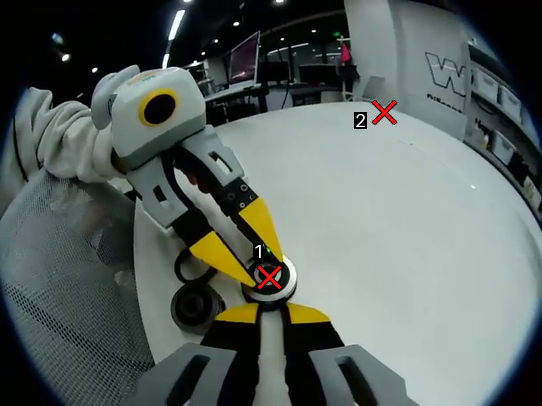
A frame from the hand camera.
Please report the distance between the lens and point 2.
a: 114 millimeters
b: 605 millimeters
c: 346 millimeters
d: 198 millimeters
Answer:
b: 605 millimeters
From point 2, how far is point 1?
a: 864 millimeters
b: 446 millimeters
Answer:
a: 864 millimeters
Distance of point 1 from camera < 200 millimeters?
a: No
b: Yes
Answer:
b: Yes
